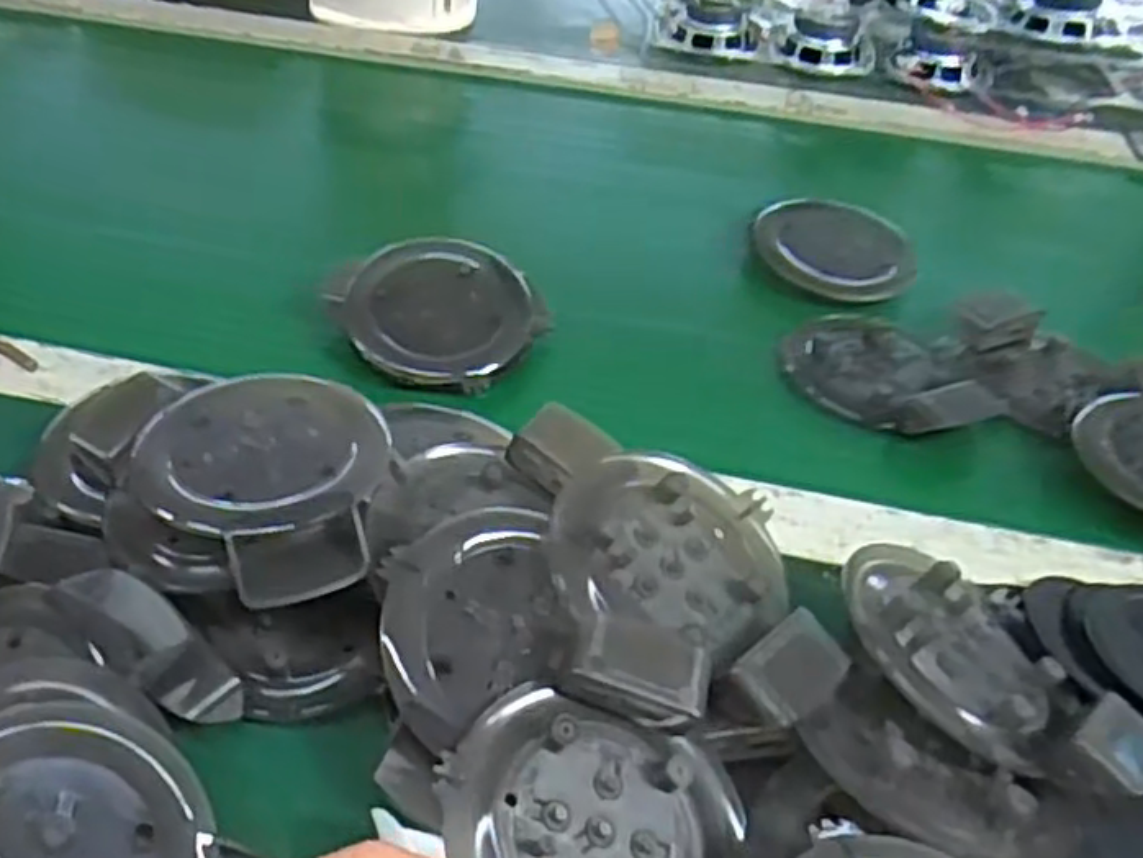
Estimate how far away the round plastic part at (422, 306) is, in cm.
49.6
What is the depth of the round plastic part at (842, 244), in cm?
56.6
